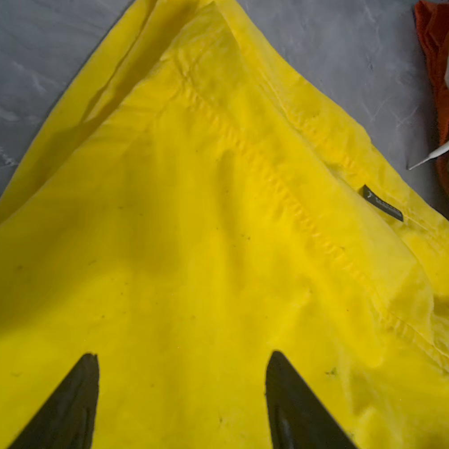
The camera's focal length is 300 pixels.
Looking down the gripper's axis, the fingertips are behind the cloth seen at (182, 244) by 8.8 cm.
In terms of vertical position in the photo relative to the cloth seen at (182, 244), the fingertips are further down.
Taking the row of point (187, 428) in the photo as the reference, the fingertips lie above it.
